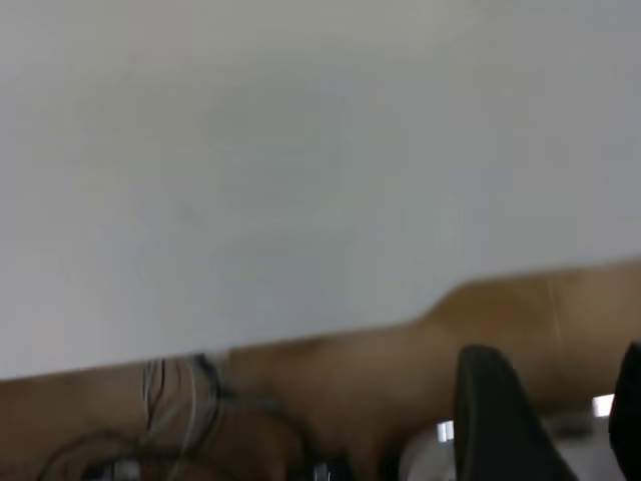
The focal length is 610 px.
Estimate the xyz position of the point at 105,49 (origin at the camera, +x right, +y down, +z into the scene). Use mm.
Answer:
(-181, -162, 506)

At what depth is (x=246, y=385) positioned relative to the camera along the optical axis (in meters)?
1.003

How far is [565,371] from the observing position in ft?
3.185

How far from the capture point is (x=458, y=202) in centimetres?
48.7

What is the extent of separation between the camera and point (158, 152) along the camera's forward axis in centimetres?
49.4

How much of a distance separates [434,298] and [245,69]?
0.784 feet

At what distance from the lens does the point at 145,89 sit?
501 millimetres

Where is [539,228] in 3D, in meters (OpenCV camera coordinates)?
(0.166, -0.015, 0.483)

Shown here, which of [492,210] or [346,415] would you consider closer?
[492,210]

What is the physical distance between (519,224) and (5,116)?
0.419m

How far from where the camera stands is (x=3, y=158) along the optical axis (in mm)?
494

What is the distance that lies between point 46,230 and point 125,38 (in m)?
0.169

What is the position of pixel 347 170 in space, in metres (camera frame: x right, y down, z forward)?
(0.016, -0.062, 0.491)

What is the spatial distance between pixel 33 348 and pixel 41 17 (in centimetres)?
26.9

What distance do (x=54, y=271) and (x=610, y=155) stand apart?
44.6 cm

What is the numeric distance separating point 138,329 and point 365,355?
1.882ft

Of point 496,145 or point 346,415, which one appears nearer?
point 496,145

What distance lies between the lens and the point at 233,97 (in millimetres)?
500

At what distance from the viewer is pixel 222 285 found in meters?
0.479

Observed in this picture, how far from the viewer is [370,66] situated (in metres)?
0.503
